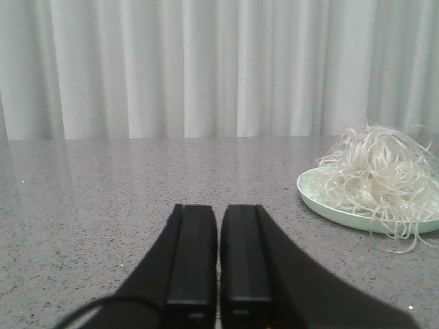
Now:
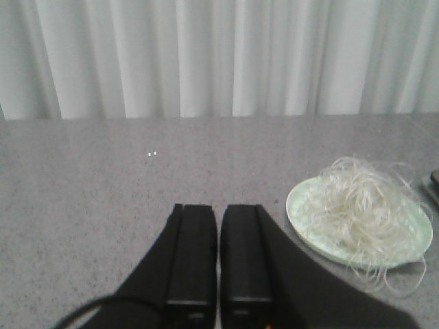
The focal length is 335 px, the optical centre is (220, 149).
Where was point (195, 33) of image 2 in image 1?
[199, 53]
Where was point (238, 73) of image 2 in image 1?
[241, 92]
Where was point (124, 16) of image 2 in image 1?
[133, 38]
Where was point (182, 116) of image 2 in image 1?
[186, 137]
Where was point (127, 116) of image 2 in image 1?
[131, 137]
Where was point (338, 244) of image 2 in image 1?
[357, 210]
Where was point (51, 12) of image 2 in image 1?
[66, 35]
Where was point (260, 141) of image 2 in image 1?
[266, 150]
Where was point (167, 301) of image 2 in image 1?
on the gripper
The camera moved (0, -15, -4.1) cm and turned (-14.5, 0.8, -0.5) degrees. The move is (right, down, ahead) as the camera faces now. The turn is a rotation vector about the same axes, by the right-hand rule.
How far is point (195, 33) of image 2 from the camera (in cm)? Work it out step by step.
In image 1: (199, 53)
Lens distortion: small
Corrected for the turn = (199, 53) rotated by (14.5, -0.8, 0.5) degrees = (193, -49)
Disparity in y = -49 - 33 = -82 px
Pixels from centre = -49 - 149 = -198 px
Depth = (focal length * move down - pixels from centre * move ahead) / disparity = (335 * (-15) - (-198) * (-4.1)) / (-82) = (-5025 - 811.8) / (-82) = -5836.8 / (-82) = 71.2 cm
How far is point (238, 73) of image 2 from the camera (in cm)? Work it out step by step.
In image 1: (241, 92)
Lens distortion: small
Corrected for the turn = (241, 92) rotated by (14.5, -0.8, 0.5) degrees = (239, -1)
Disparity in y = -1 - 73 = -74 px
Pixels from centre = -1 - 149 = -150 px
Depth = (focal length * move down - pixels from centre * move ahead) / disparity = (335 * (-15) - (-150) * (-4.1)) / (-74) = (-5025 - 615) / (-74) = -5640 / (-74) = 76.2 cm
